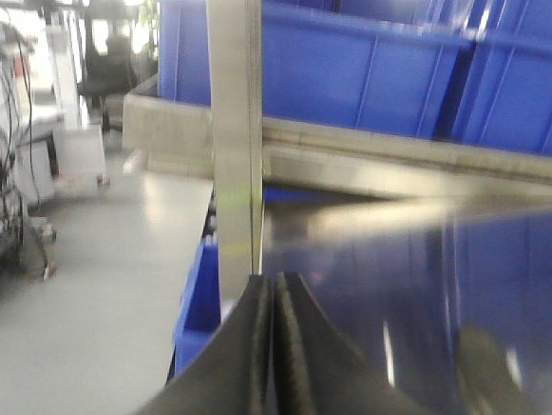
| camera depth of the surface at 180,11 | 63.1 cm |
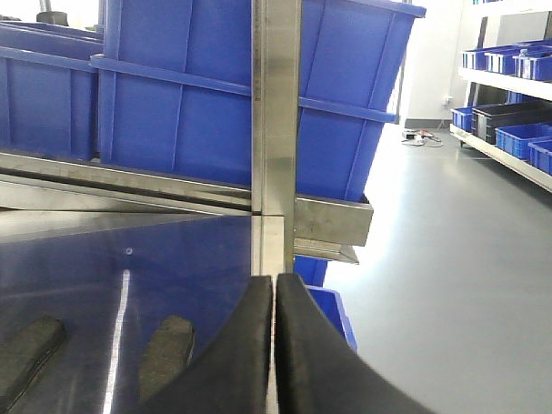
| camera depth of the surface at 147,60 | 67.2 cm |
